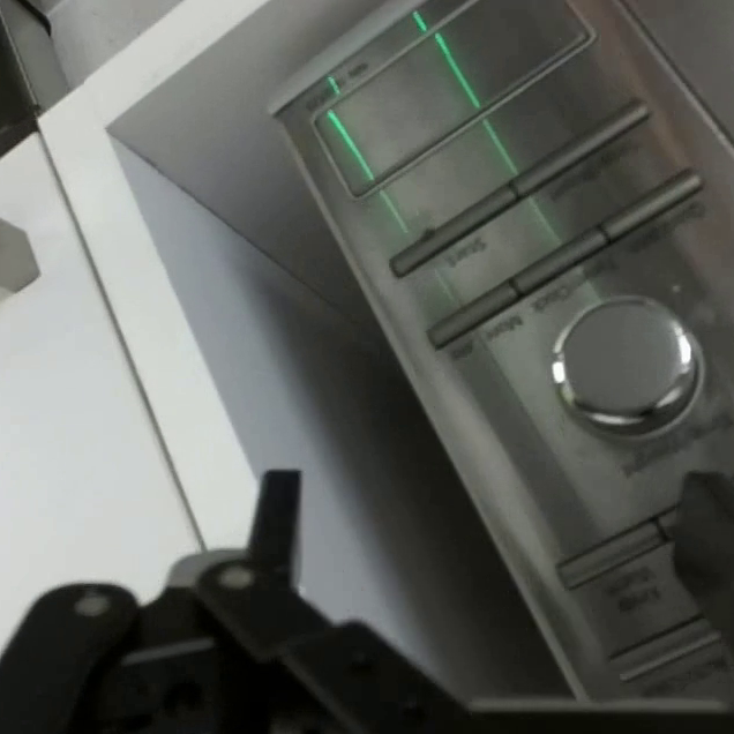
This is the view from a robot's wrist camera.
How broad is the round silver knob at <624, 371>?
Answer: About 2.8 cm.
